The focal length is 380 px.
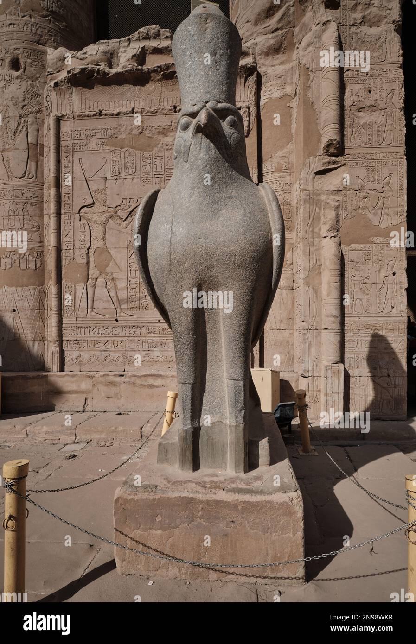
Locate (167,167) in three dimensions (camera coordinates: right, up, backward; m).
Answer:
(-0.76, 2.92, -7.11)

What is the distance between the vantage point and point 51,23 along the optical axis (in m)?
7.35

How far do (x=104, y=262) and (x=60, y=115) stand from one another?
2957 mm

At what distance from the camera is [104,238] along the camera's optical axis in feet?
23.8

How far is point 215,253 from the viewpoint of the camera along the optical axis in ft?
8.51

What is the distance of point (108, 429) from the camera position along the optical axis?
5852 millimetres

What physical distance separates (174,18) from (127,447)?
30.5 feet

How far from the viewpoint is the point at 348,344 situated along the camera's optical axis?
19.4 feet

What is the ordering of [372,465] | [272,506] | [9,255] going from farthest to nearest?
[9,255], [372,465], [272,506]

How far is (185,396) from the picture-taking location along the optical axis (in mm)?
2793

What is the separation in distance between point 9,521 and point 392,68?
7442 mm

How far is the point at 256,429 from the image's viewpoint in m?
3.10

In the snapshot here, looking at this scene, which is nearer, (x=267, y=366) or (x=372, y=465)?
(x=372, y=465)

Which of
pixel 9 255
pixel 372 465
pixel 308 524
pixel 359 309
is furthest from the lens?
pixel 9 255

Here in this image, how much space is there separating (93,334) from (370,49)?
22.0 feet

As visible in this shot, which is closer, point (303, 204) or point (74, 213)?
point (303, 204)

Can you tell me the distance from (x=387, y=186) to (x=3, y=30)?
756cm

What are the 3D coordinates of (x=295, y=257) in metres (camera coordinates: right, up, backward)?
(1.54, 1.13, -6.61)

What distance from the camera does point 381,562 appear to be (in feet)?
8.69

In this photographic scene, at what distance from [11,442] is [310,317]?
16.6ft

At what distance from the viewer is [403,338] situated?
19.2 ft

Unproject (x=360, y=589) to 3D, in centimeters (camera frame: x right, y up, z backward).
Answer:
(96, -169, -238)

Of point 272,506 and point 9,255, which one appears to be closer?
point 272,506
